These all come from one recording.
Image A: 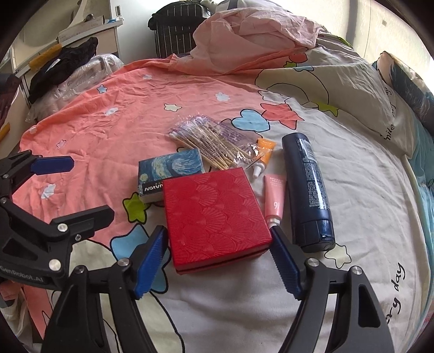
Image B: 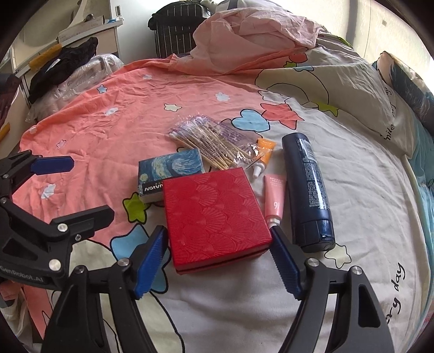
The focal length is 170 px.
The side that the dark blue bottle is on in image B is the right.
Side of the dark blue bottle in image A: right.
